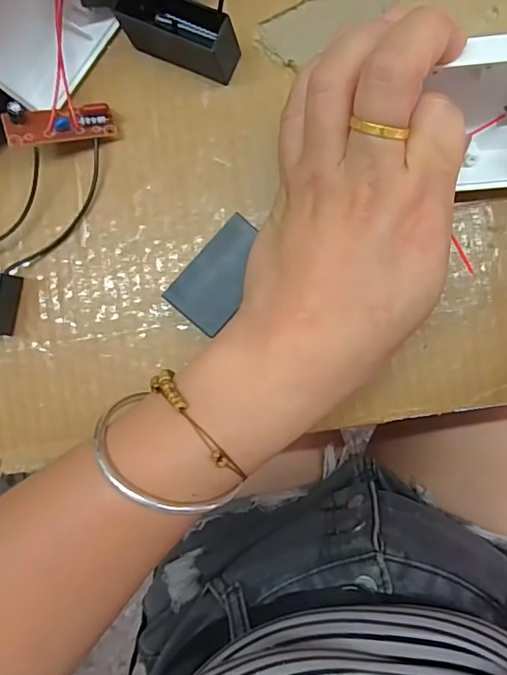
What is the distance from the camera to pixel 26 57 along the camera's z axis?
0.238 meters

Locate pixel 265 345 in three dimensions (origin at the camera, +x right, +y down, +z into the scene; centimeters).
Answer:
(0.5, 0.3, 18.4)

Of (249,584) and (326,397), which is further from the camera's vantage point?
(249,584)

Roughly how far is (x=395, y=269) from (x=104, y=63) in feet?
0.574

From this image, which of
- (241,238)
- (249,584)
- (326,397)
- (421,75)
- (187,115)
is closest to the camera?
(421,75)

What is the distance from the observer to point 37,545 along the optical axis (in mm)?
197

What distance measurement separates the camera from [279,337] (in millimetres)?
182

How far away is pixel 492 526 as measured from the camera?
384mm

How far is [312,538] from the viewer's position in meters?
0.362

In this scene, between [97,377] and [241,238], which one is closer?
[241,238]

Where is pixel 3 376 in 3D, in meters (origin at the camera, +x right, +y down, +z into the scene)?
(-0.114, 0.018, 0.251)

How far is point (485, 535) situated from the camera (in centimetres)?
38.4

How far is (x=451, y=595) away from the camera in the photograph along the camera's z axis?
0.334m

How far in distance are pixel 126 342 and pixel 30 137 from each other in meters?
0.097

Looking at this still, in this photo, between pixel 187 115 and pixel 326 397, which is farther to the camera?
pixel 187 115

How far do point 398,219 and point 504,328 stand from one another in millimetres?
89

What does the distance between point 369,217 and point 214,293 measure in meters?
0.079

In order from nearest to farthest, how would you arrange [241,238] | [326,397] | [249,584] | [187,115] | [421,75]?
[421,75]
[326,397]
[241,238]
[187,115]
[249,584]

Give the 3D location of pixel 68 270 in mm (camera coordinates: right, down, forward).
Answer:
(-83, -31, 243)

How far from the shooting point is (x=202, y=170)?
234 millimetres

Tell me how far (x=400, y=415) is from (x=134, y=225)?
5.84 inches

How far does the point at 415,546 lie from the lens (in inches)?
13.93
